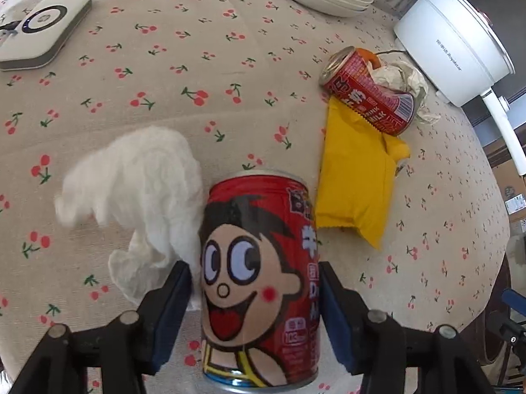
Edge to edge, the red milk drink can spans 4.7 centimeters.
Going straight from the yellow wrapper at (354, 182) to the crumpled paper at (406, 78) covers 16.9 centimeters.
